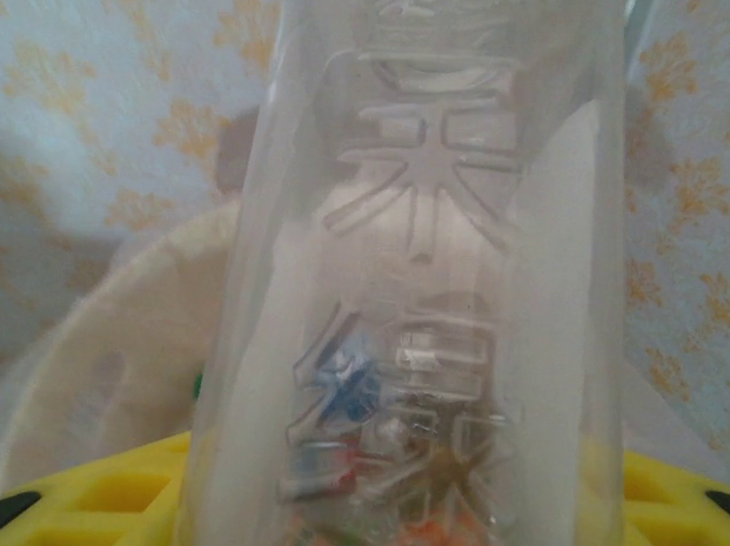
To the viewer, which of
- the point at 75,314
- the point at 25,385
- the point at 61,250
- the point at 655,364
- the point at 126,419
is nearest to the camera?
the point at 25,385

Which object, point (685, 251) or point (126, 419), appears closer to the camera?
point (126, 419)

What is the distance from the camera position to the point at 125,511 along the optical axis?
6.7 cm

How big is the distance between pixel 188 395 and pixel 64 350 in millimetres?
89

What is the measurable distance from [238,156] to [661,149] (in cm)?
35.3

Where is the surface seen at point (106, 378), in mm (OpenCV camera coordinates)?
(-139, 57, 247)

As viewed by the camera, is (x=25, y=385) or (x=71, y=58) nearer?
(x=25, y=385)

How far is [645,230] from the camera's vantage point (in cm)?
42.3

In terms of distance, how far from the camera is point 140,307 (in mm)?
261

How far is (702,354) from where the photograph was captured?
0.40 m

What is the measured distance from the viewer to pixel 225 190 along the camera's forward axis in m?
0.41

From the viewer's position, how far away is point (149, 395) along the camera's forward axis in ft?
0.89

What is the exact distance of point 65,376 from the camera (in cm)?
22.6

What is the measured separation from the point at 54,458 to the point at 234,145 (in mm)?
257

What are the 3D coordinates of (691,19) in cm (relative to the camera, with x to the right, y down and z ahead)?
(22.8, -17.7, 31.5)

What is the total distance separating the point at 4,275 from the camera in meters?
0.41

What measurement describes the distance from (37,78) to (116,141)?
0.203ft
